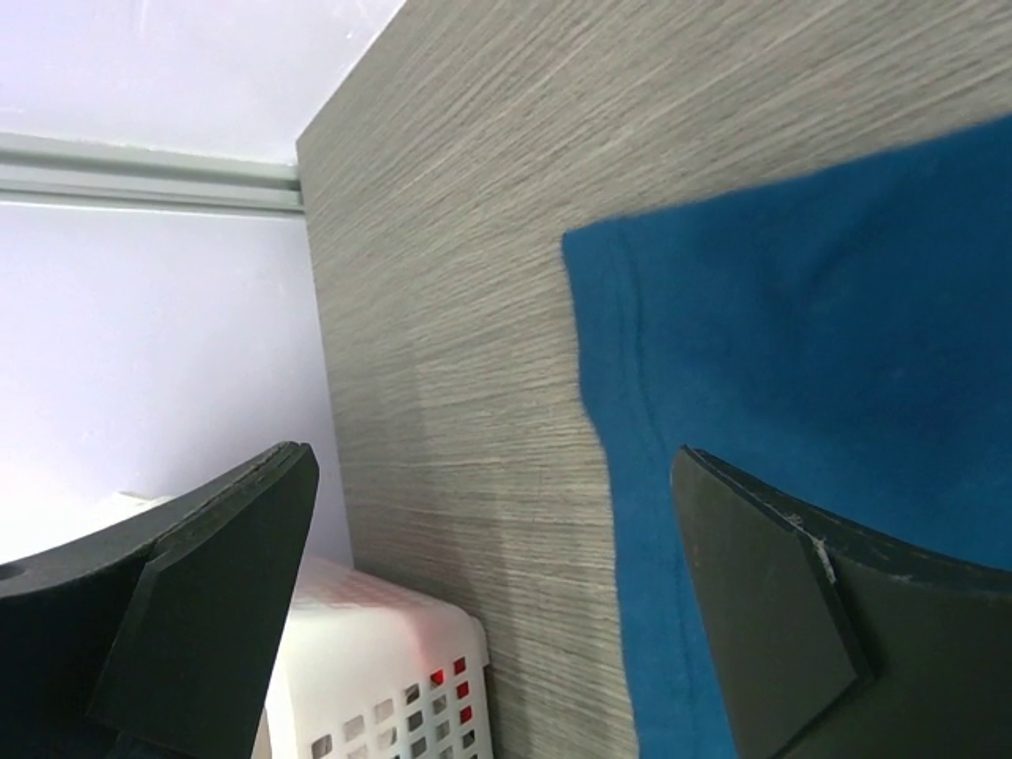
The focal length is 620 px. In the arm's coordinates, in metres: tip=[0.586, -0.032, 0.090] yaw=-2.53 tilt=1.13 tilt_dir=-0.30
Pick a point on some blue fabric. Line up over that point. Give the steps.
Blue fabric: at (810, 328)
Spot straight below the gripper: (670, 431)
Offset right in the image ≈ 0.043 m
Offset up in the image ≈ 0.032 m
Image right, in the arm's axes = (cos(yaw), sin(yaw)) = (cos(-2.53), sin(-2.53)) = (-0.819, -0.574)
Image up, in the arm's axes = (-sin(yaw), cos(yaw)) = (0.574, -0.819)
Move = offset right × image right + offset up × image up = 0.043 × (-0.819, -0.574) + 0.032 × (0.574, -0.819) = (-0.017, -0.051) m
Target = tip + move = (0.586, -0.032) + (-0.017, -0.051) = (0.569, -0.083) m
Distance to move = √((-0.017)² + (-0.051)²) = 0.054 m
Lined up before the move (within 0.02 m)? 0.054 ≥ 0.02, so no
